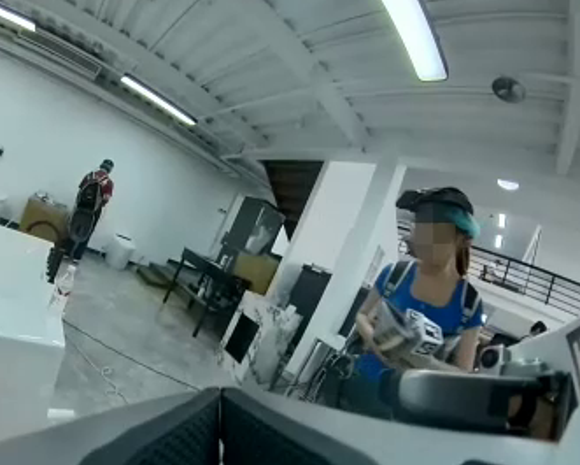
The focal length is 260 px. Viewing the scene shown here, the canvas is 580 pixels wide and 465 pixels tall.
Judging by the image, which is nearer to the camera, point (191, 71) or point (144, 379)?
point (144, 379)

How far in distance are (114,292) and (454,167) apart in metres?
3.92

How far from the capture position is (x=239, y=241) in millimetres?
4031

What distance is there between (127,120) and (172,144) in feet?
3.14

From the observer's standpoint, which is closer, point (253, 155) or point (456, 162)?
point (456, 162)

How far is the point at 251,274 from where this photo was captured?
3450mm

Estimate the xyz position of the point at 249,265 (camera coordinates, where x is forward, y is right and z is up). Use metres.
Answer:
(3.487, -0.526, -0.444)

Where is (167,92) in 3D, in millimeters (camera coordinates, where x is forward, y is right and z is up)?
(3470, -1714, 2165)

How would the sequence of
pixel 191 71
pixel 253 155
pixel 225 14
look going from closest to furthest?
pixel 225 14, pixel 191 71, pixel 253 155

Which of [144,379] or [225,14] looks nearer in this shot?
[144,379]

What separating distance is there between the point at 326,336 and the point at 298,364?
411 mm

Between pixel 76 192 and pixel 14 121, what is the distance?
4.980 ft

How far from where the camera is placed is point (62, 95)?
2.96m

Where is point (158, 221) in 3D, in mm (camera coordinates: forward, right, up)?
(4609, -2466, 238)

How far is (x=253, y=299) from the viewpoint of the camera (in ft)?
8.36

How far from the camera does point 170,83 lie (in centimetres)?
291.2

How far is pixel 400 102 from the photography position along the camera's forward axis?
93.66 inches

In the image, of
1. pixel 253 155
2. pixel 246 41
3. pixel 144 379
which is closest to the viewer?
pixel 144 379

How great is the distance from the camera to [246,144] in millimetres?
4378

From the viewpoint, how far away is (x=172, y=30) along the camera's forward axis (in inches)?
87.71

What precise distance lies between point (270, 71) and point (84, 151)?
3207 mm

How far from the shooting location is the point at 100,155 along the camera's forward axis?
361.0 centimetres

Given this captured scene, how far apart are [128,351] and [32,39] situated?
419.2 centimetres
